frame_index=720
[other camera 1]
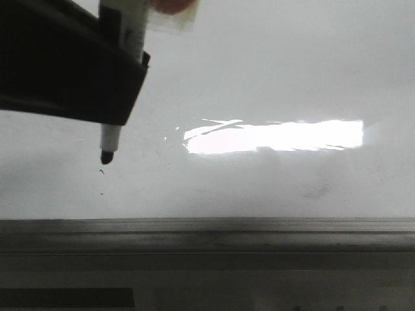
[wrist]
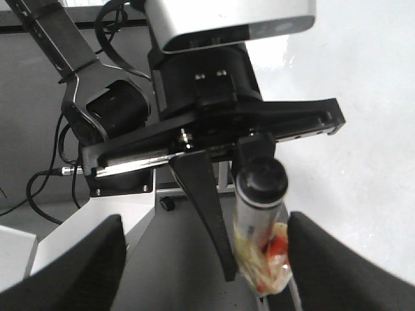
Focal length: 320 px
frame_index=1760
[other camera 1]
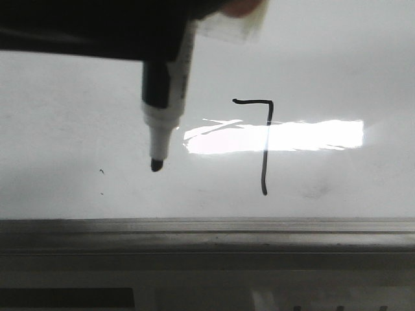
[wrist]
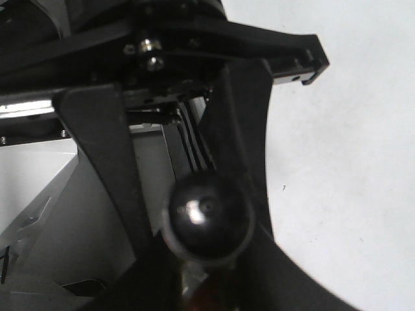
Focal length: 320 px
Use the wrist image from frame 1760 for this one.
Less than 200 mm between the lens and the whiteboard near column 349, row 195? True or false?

False.

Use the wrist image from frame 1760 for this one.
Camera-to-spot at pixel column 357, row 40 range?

292 mm.

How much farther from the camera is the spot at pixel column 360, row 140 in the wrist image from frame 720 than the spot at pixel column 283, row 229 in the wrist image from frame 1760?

51 mm.

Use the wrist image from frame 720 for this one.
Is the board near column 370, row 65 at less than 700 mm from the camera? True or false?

True.

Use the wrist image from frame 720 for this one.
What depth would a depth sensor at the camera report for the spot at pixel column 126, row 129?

407 mm.

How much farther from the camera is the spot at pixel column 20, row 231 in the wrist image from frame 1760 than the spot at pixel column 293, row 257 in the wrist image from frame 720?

307 mm.

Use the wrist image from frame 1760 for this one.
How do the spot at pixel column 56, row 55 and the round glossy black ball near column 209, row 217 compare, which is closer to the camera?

The round glossy black ball near column 209, row 217.

